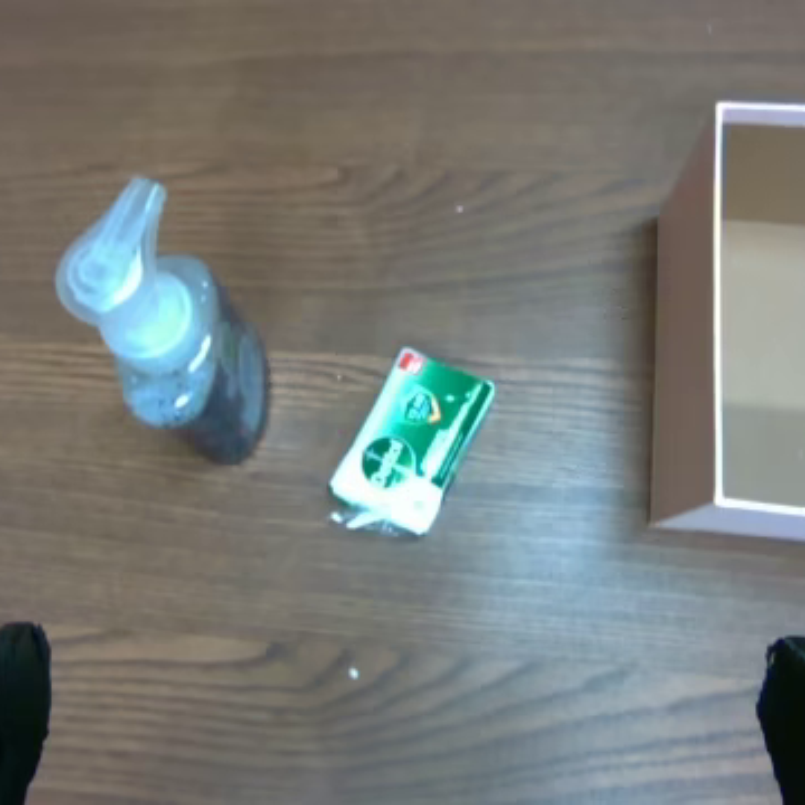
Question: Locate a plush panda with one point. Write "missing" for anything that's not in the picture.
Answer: missing

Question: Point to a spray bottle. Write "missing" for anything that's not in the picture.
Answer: column 177, row 347

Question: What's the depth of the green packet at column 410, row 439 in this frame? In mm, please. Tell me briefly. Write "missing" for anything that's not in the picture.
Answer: In camera coordinates, the green packet at column 410, row 439 has a depth of 377 millimetres.

